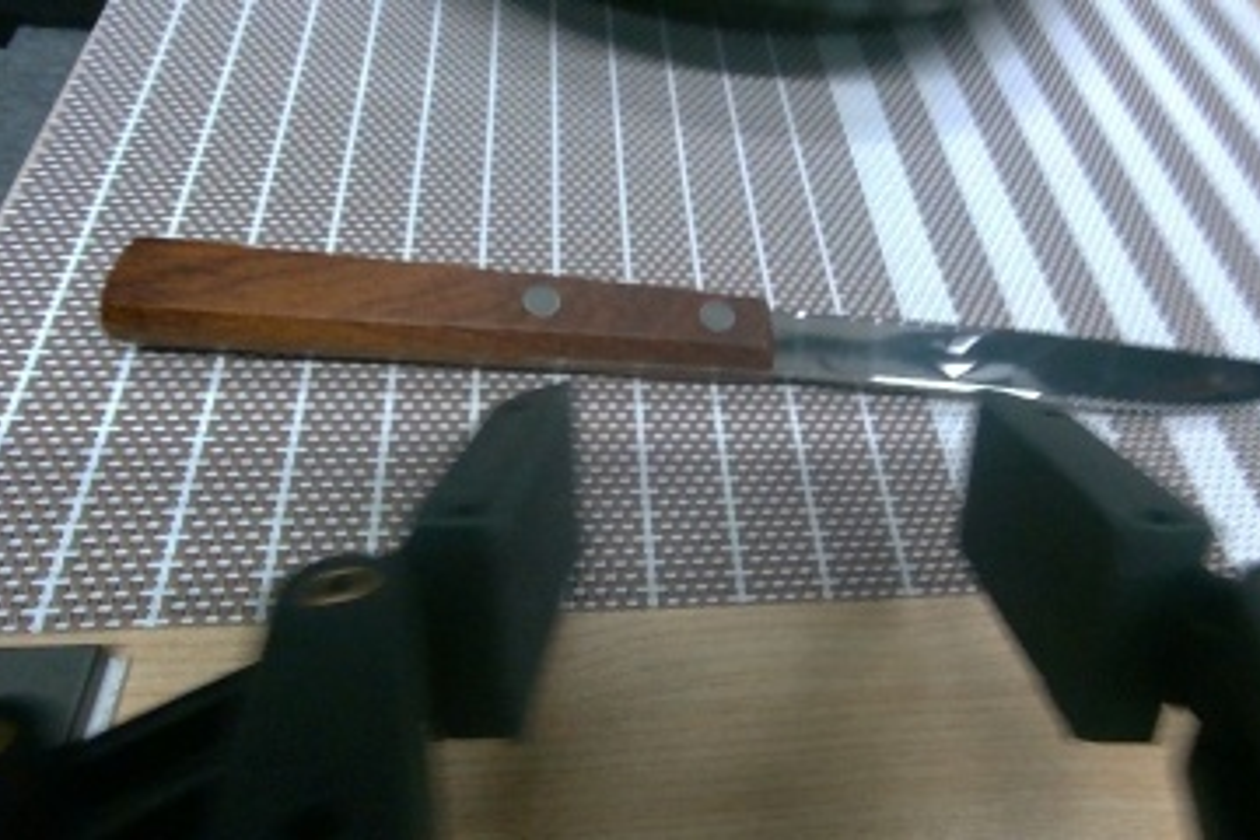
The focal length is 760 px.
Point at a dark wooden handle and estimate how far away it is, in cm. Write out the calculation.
Location: (204, 295)
Edge pixels: (106, 289), (767, 331)
Size in pixels = sqrt((767 - 106)^2 + (331 - 289)^2) = 662 px
Actual size ≈ 10.0 cm
Depth = focal length * actual size / size in pixels = 760 * 10.0 / 662 = 11.5 cm
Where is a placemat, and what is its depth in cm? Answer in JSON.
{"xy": [1065, 166], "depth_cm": 17.5}
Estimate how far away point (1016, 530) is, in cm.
8.6
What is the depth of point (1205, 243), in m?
0.167
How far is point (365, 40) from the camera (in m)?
0.163
